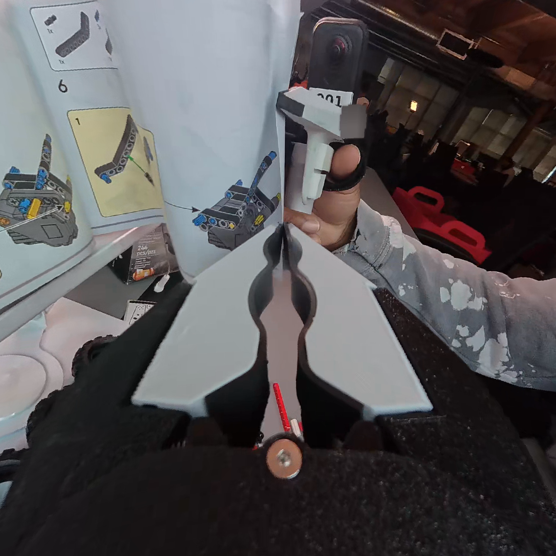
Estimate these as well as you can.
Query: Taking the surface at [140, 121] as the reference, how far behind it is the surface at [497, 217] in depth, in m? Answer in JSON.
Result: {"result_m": 1.132}
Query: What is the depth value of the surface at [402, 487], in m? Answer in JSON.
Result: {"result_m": 0.050}
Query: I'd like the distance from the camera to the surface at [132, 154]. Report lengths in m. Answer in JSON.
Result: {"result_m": 0.221}
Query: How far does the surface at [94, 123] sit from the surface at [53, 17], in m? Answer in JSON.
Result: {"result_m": 0.055}
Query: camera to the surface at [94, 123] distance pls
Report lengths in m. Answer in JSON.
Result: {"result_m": 0.199}
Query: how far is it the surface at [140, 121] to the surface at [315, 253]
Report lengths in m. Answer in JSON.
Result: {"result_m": 0.103}
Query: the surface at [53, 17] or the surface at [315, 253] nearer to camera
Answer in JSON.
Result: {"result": "surface at [315, 253]"}
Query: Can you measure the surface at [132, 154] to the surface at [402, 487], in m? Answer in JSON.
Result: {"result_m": 0.244}
